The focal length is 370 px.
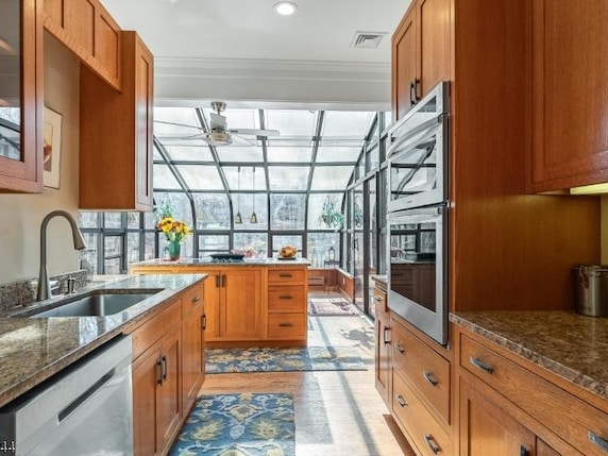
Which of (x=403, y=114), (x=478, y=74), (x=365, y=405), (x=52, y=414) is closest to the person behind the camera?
(x=52, y=414)

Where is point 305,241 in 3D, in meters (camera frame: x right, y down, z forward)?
(0.03, 0.30, 7.93)

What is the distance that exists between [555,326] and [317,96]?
285 centimetres

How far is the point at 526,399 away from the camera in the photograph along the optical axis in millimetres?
1082

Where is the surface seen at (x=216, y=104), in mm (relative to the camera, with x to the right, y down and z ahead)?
(-845, -1185, 3566)

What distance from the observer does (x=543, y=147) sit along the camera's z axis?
1.50 meters

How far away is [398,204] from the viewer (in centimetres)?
216

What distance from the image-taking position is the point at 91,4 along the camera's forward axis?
1925mm

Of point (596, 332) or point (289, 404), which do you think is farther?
point (289, 404)

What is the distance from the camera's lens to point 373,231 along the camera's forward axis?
17.5 ft

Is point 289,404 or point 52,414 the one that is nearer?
point 52,414

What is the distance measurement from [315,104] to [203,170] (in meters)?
4.16

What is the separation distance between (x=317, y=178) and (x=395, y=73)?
5.16 meters

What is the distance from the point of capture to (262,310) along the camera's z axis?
13.0ft

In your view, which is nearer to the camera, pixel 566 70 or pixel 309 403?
pixel 566 70

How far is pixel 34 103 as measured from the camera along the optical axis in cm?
133

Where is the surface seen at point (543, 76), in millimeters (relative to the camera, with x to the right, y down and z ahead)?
(951, -603, 1496)

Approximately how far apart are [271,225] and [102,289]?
5.75m

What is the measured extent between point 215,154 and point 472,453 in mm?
6241

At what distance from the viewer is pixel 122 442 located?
1298 mm

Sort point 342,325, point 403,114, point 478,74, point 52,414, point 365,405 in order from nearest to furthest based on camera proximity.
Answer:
point 52,414
point 478,74
point 403,114
point 365,405
point 342,325

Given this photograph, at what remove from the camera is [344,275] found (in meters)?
7.26

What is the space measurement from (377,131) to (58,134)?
423 centimetres
